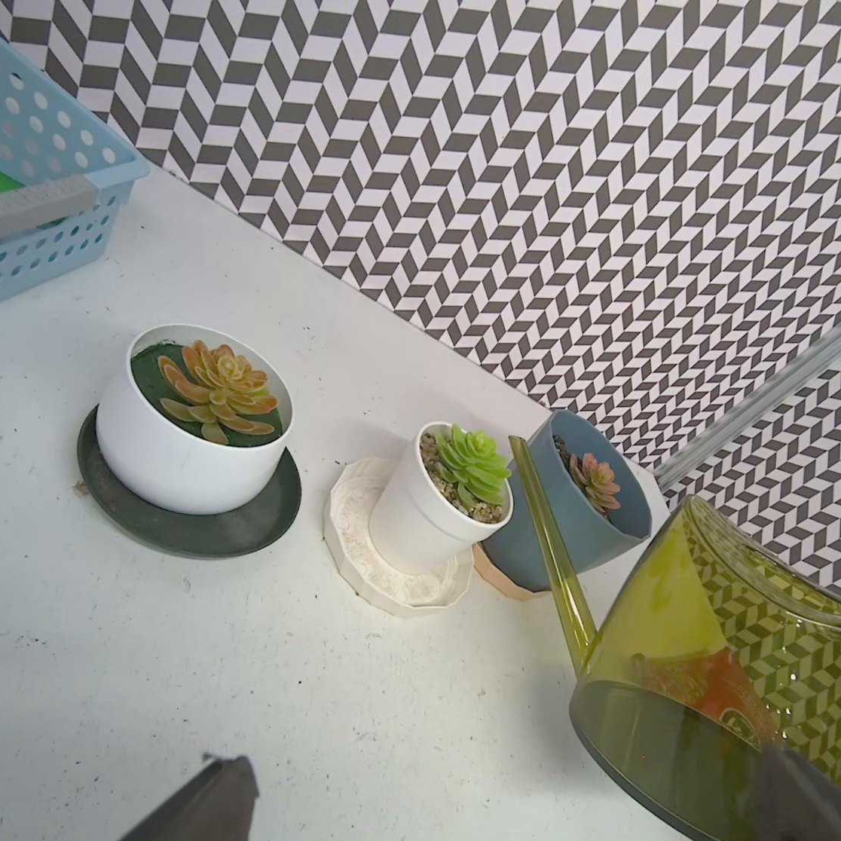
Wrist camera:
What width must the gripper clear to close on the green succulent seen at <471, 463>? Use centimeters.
about 5 centimeters

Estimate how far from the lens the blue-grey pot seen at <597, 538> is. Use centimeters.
about 44 centimeters

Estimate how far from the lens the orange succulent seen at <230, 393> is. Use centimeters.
about 30 centimeters

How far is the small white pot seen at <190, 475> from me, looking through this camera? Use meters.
about 0.29 meters

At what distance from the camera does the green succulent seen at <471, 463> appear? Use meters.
about 0.38 meters

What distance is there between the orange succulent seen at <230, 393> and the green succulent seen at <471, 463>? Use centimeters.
about 17 centimeters

